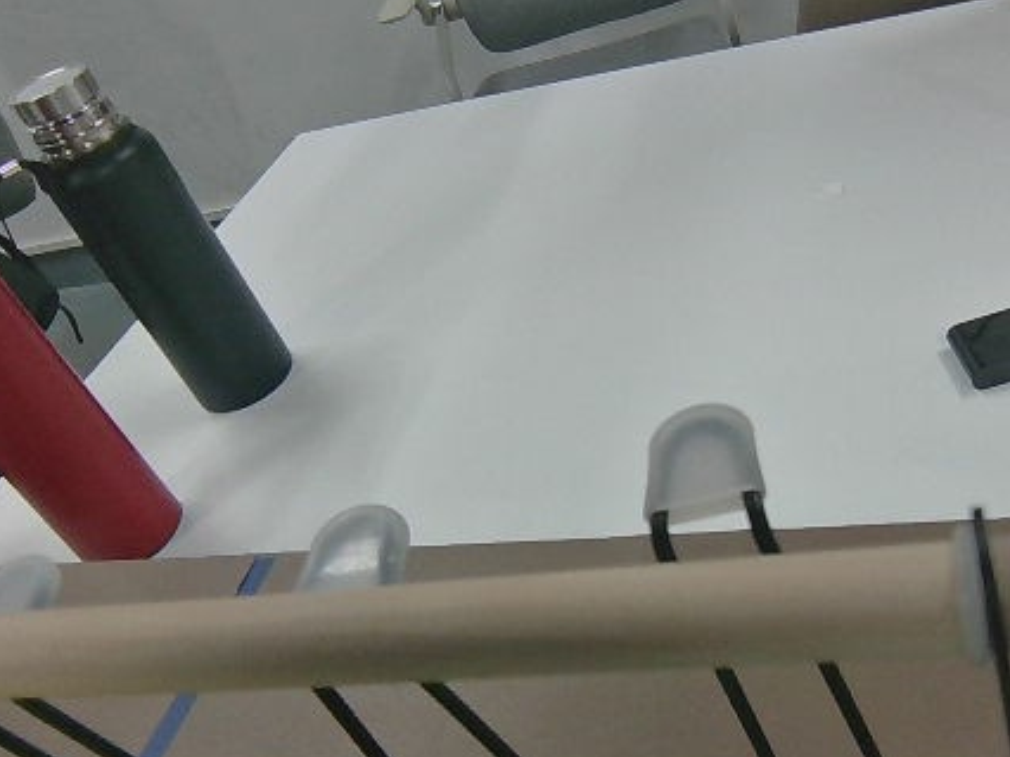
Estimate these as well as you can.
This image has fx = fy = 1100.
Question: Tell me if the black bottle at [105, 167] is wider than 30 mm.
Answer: Yes

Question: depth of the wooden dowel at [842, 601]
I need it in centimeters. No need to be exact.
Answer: Roughly 13 cm

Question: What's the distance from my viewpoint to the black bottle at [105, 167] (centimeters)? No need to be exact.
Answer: Roughly 65 cm

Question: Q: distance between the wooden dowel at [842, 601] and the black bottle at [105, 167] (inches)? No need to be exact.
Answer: Roughly 26 in

